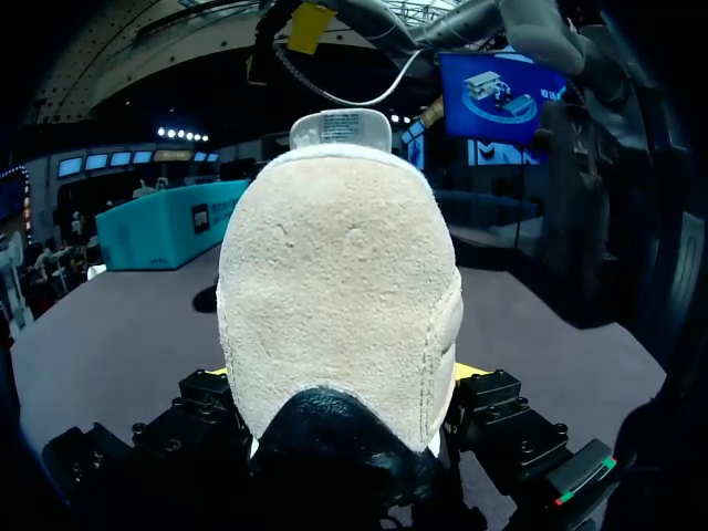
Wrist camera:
how much deeper in the frame is the surface at (465, 166) than the surface at (489, 273)
Measure in inches.
approximately 136.3 inches
How far is the surface at (184, 294) from where the picture was taken in inches?
approximately 9.6 inches
Is the surface at (388, 365) more distant from the camera than 1 inch?
yes
Does the camera see the surface at (188, 216) from a shorter distance than the surface at (169, 276)?
no
